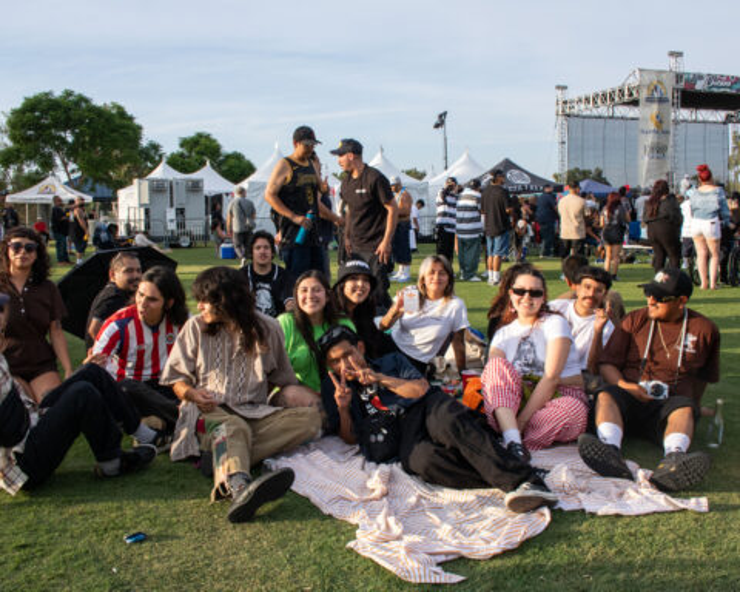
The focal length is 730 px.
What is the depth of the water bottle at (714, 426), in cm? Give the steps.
Edges: (719, 398), (713, 448)
Actual span ≈ 31.5 cm
Span in pixels = sqrt((719 - 713)^2 + (448 - 398)^2) = 50 px
Distance = focal length * actual span / span in pixels = 730 * 31.5 / 50 = 459.9 cm
